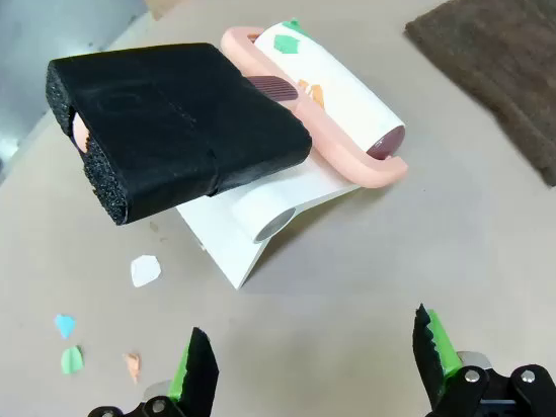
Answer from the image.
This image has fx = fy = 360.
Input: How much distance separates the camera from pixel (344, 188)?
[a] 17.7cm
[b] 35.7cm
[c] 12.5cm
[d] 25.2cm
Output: a
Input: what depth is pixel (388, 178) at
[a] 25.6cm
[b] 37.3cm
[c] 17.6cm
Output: c
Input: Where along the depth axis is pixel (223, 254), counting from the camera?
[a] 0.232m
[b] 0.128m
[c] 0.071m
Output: a
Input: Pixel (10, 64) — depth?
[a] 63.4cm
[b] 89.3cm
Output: b
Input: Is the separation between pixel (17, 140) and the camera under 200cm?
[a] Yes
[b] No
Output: a
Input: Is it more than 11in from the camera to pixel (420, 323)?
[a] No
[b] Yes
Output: a
